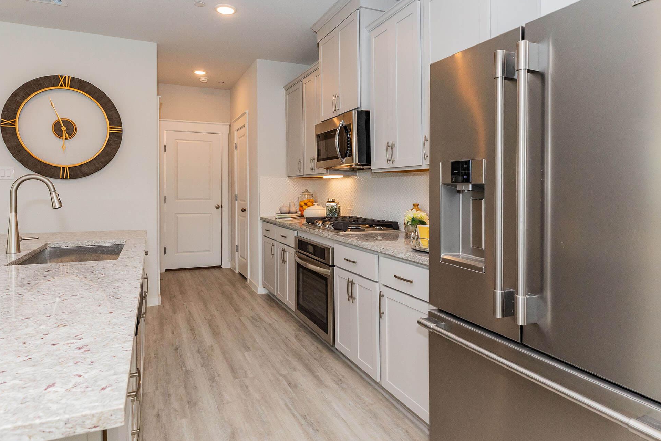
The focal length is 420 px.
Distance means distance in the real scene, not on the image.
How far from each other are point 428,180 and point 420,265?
0.93 m

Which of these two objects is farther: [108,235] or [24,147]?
[24,147]

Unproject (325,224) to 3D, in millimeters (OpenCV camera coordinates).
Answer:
(-42, 32, 3203)

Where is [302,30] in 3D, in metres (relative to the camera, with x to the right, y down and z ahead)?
(-0.25, -1.69, 3.69)

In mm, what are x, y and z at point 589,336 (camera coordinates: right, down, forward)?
(652, 290, 1103)

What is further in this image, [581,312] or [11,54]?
[11,54]

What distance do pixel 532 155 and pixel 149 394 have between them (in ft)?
7.53

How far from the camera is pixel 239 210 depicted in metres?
5.38

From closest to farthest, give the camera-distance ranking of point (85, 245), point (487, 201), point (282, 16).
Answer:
point (487, 201), point (85, 245), point (282, 16)

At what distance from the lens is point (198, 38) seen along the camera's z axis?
380 centimetres

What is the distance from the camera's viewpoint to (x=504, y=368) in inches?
52.9

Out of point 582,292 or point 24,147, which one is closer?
point 582,292

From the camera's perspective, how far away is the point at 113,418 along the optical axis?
548 mm

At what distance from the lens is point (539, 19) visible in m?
1.20

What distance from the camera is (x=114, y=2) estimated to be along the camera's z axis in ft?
10.00

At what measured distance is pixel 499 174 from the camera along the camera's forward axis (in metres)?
1.29

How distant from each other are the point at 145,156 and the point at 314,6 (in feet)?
6.79

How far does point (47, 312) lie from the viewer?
97cm

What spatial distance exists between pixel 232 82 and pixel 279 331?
11.5 feet

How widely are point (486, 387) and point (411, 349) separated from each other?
65cm

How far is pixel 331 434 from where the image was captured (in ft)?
6.65

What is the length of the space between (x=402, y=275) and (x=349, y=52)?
1.82m

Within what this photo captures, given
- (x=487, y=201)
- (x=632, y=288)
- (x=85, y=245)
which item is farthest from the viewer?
(x=85, y=245)
